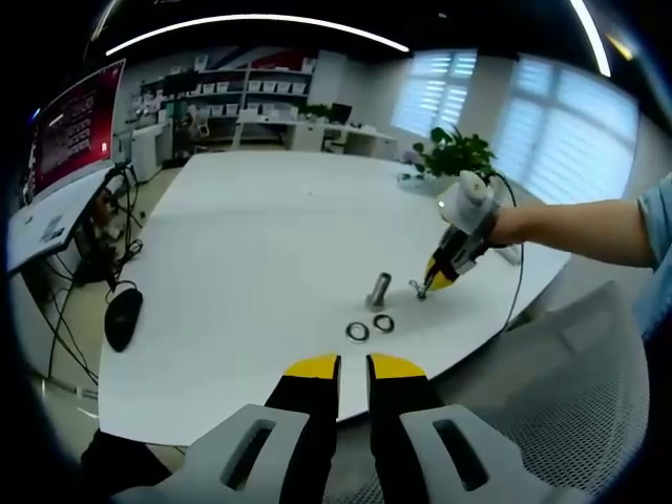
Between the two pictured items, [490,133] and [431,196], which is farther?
[490,133]

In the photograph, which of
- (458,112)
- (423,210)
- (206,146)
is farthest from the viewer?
(206,146)

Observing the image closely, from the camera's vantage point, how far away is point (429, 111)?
122.43 inches

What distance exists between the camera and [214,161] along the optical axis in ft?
2.602

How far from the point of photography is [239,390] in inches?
8.17

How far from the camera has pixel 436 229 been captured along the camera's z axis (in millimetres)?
669

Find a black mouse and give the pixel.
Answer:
(122, 316)

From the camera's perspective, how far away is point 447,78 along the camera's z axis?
2551 mm

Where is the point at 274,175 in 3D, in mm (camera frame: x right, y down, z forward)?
(-279, -292, 745)

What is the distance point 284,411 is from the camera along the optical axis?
0.059 meters

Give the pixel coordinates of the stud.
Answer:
(379, 288)

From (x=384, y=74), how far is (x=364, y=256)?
5.494 metres

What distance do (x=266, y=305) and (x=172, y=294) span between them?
170 millimetres

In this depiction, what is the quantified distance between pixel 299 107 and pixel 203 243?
3.455 metres

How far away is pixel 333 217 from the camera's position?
1.890 ft

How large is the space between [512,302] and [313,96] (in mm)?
5658

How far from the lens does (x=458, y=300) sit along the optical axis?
420 mm

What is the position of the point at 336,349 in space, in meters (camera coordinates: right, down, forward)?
(-0.020, 0.129, 0.288)

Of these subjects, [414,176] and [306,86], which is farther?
[306,86]
